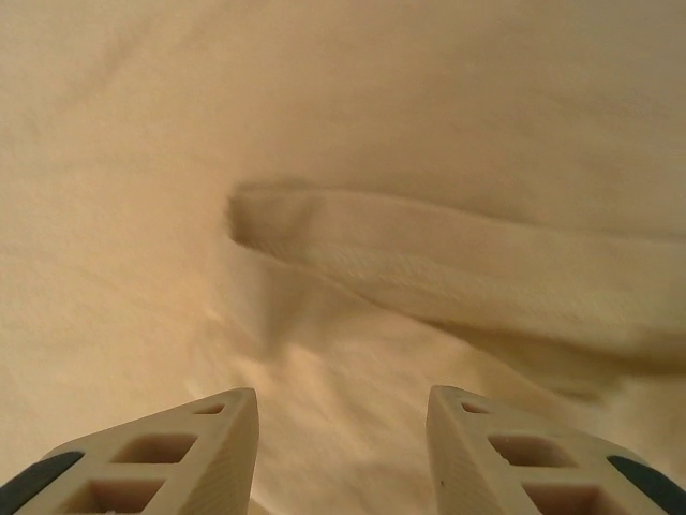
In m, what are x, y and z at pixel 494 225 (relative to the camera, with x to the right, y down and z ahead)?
(0.042, -0.008, 0.114)

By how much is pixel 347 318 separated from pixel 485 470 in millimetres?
67

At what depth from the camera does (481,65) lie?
106 millimetres

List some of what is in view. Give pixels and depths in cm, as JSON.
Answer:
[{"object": "fabric", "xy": [322, 129], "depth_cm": 11.5}]

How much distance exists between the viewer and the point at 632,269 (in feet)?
0.362

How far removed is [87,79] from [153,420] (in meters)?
0.103

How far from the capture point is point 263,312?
0.125 meters

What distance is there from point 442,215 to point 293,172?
4.3 centimetres

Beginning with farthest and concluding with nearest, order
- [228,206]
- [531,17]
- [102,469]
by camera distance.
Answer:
[228,206]
[531,17]
[102,469]

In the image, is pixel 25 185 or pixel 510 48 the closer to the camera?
pixel 510 48

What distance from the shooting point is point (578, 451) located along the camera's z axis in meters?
0.065

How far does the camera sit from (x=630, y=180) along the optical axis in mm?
106

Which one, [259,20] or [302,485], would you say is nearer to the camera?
[259,20]

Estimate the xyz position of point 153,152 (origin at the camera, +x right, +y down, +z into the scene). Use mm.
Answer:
(-55, -30, 124)

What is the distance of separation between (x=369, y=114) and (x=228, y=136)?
40mm

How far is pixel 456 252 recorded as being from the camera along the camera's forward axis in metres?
0.117

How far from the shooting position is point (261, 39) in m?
0.113

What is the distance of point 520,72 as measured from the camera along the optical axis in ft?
0.345
